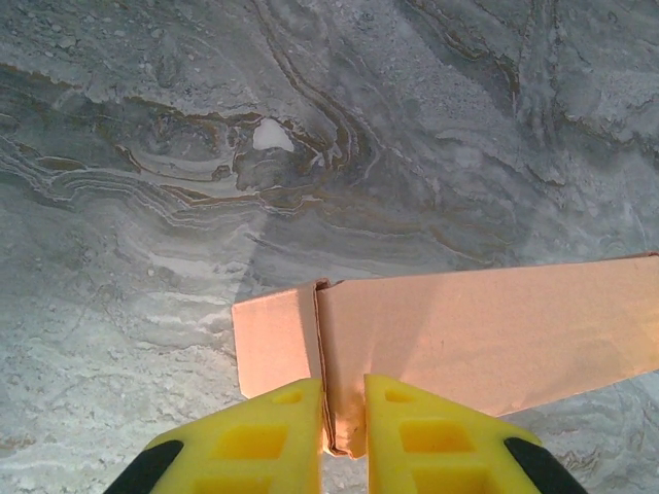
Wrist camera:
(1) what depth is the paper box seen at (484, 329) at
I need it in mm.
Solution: About 114 millimetres.
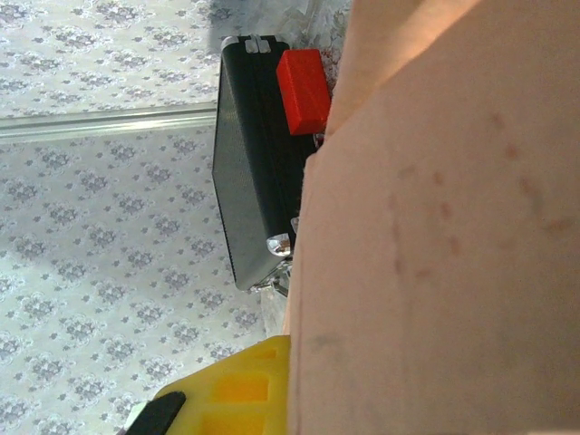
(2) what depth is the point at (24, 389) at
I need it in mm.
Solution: About 657 millimetres.
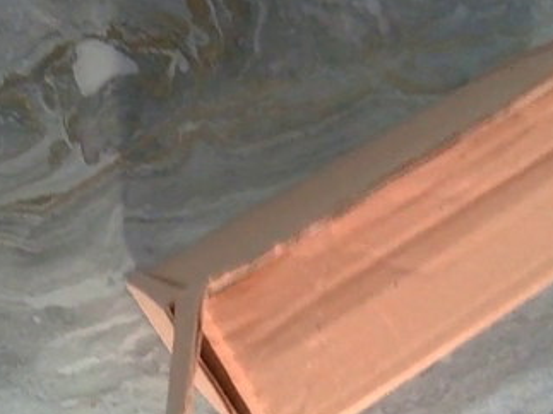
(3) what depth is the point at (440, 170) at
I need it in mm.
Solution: About 145 millimetres.
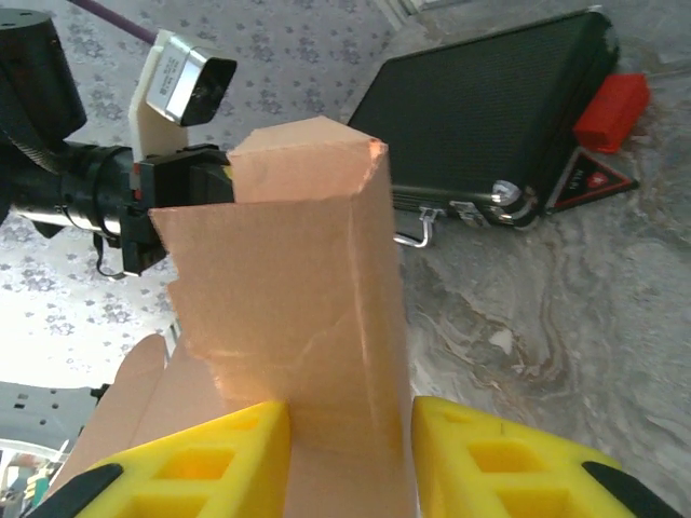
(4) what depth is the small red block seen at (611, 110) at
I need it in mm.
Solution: About 347 millimetres.
